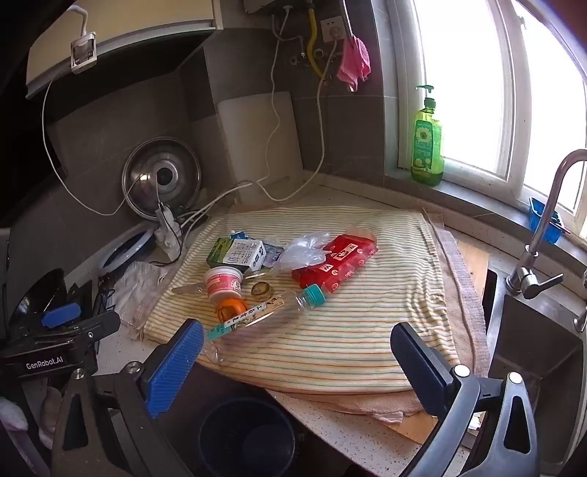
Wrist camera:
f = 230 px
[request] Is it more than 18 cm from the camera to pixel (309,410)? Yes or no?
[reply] yes
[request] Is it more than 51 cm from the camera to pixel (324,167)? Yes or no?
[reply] yes
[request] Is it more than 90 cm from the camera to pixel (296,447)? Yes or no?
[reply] no
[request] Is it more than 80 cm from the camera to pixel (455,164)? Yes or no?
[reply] no
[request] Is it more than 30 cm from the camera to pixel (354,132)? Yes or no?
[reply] yes
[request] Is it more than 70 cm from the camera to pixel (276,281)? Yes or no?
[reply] no
